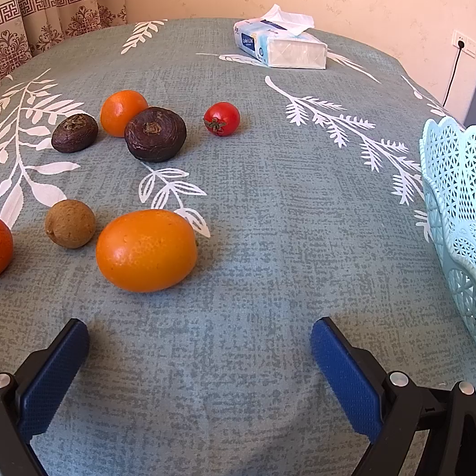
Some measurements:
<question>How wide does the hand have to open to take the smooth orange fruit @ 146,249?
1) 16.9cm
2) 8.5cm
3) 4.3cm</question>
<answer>3) 4.3cm</answer>
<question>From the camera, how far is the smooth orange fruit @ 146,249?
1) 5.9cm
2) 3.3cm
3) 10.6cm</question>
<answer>3) 10.6cm</answer>
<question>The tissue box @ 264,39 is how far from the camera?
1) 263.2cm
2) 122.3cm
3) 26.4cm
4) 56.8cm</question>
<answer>3) 26.4cm</answer>
